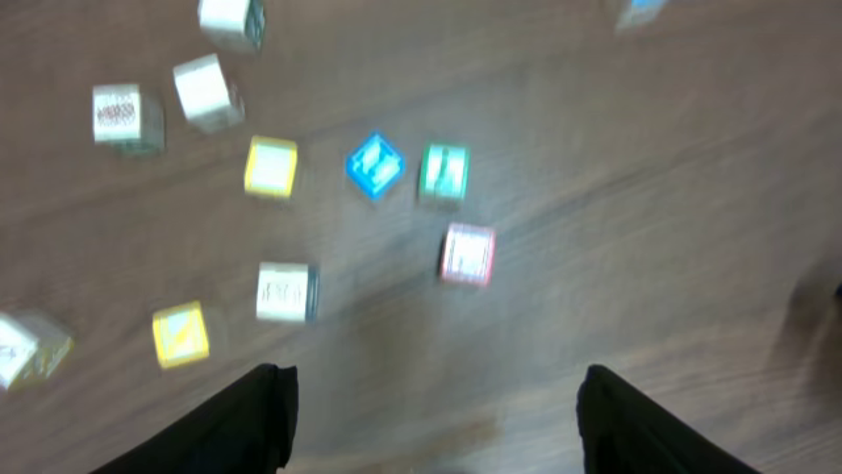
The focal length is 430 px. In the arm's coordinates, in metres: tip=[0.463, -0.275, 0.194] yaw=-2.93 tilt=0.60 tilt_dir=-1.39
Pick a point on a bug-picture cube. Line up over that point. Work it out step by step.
Bug-picture cube: at (469, 241)
Spot straight below the gripper: (413, 330)
Offset right in the image ≈ 0.034 m
Offset up in the image ≈ 0.056 m
Image right, in the arm's axes = (cos(yaw), sin(yaw)) = (cos(-2.93), sin(-2.93)) = (-0.978, -0.210)
Image up, in the arm's axes = (-sin(yaw), cos(yaw)) = (0.210, -0.978)
Move = offset right × image right + offset up × image up = 0.034 × (-0.978, -0.210) + 0.056 × (0.210, -0.978) = (-0.021, -0.062) m
Target = tip + move = (0.463, -0.275) + (-0.021, -0.062) = (0.442, -0.337) m
Distance to move = √((-0.021)² + (-0.062)²) = 0.065 m
Lined up to begin with (within 0.02 m)? 0.065 ≥ 0.02, so no
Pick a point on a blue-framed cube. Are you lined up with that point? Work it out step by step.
Blue-framed cube: at (375, 169)
Spot straight below the gripper: (413, 330)
Offset right in the image ≈ -0.026 m
Offset up in the image ≈ 0.104 m
Image right, in the arm's axes = (cos(yaw), sin(yaw)) = (cos(-2.93), sin(-2.93)) = (-0.978, -0.210)
Image up, in the arm's axes = (-sin(yaw), cos(yaw)) = (0.210, -0.978)
Move = offset right × image right + offset up × image up = -0.026 × (-0.978, -0.210) + 0.104 × (0.210, -0.978) = (0.047, -0.096) m
Target = tip + move = (0.463, -0.275) + (0.047, -0.096) = (0.510, -0.371) m
Distance to move = √(0.047² + (-0.096)²) = 0.107 m
Lined up (within 0.02 m)? 0.107 ≥ 0.02, so no
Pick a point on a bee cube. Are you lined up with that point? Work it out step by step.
Bee cube: at (126, 107)
Spot straight below the gripper: (413, 330)
Offset right in the image ≈ -0.188 m
Offset up in the image ≈ 0.143 m
Image right, in the arm's axes = (cos(yaw), sin(yaw)) = (cos(-2.93), sin(-2.93)) = (-0.978, -0.210)
Image up, in the arm's axes = (-sin(yaw), cos(yaw)) = (0.210, -0.978)
Move = offset right × image right + offset up × image up = -0.188 × (-0.978, -0.210) + 0.143 × (0.210, -0.978) = (0.214, -0.100) m
Target = tip + move = (0.463, -0.275) + (0.214, -0.100) = (0.677, -0.375) m
Distance to move = √(0.214² + (-0.100)²) = 0.236 m
Lined up (within 0.02 m)? 0.236 ≥ 0.02, so no
